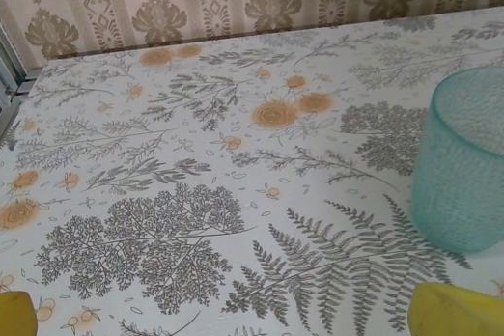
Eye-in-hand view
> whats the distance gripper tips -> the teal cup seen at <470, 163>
~15.4 cm.
